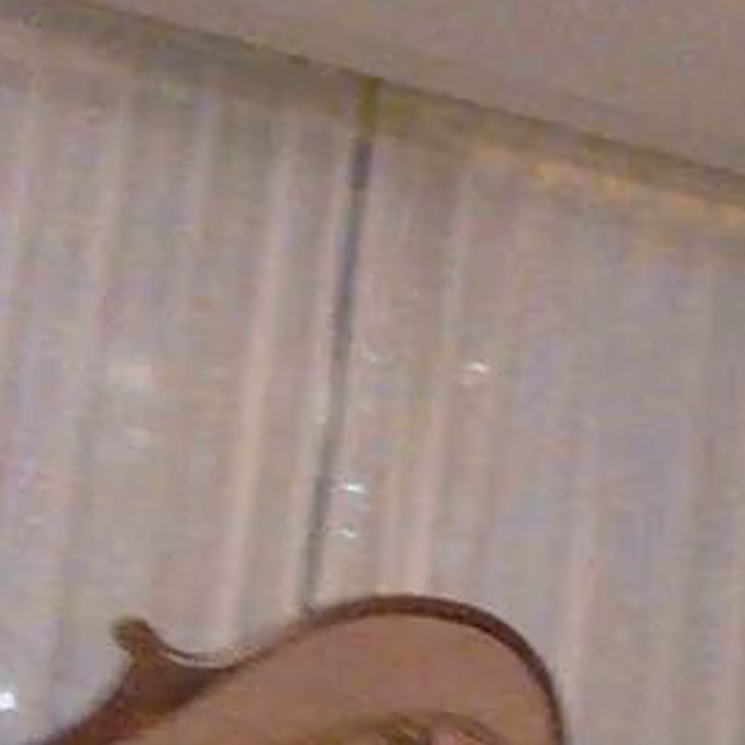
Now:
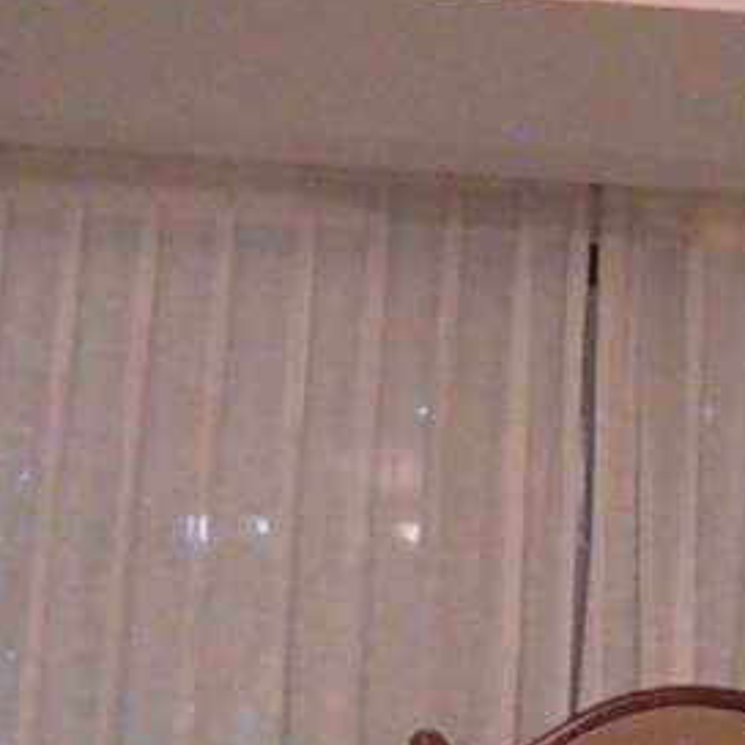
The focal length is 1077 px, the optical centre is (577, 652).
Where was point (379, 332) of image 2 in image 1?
[119, 194]
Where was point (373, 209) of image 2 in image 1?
[123, 57]
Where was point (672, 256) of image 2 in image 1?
[445, 168]
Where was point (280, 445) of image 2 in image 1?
out of view
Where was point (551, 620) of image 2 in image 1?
[286, 526]
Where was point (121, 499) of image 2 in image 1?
out of view
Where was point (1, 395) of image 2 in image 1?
out of view
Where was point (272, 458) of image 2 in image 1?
out of view
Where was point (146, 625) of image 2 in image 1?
out of view
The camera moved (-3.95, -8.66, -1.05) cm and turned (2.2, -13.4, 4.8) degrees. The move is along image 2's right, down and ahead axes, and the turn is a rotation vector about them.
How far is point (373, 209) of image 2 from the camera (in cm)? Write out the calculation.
Match in image 1: (123, 57)
Lens distortion: too large to triangulate
Depth ≈ 275.3 cm
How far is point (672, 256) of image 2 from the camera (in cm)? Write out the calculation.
Match in image 1: (445, 168)
Lens distortion: small
Without the rotation = (445, 168) rotated by (-2.2, 13.4, -4.8) degrees = (660, 221)
Parallax in y = 221 - 256 = -35 px
Pixels from centre = 221 - 652 = -431 px
Depth = (focal length · move down - pixels from centre · move ahead) / parallax = (1077 · (-8.66) - (-431) · (-1.05)) / (-35) = (-9326.82 - 452.55) / (-35) = -9779.37 / (-35) = 279.4 cm
